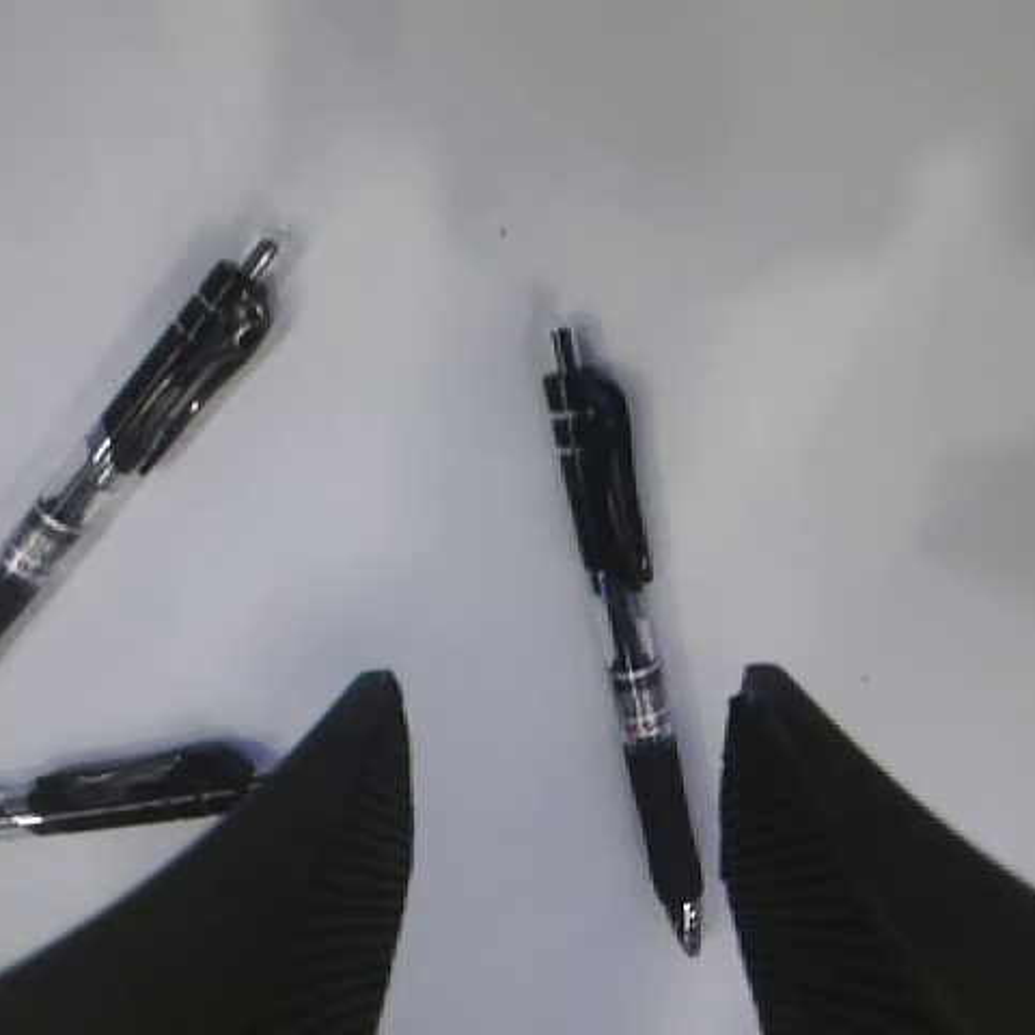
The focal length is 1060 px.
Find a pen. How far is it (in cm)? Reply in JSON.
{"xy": [589, 408], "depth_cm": 21.1}
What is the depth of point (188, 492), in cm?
22.8
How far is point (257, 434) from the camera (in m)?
0.22
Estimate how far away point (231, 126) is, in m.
0.21
